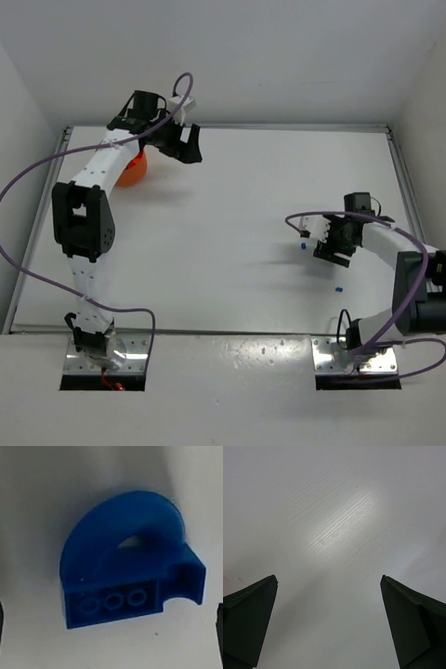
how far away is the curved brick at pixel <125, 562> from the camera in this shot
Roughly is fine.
148 mm
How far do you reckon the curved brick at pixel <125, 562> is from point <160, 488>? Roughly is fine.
27 mm
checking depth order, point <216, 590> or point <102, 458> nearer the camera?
Point <102, 458>
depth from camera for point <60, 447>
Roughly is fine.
133 mm
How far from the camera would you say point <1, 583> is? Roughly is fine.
153 mm
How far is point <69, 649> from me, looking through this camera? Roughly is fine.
178 mm
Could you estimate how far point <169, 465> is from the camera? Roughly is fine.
147 mm
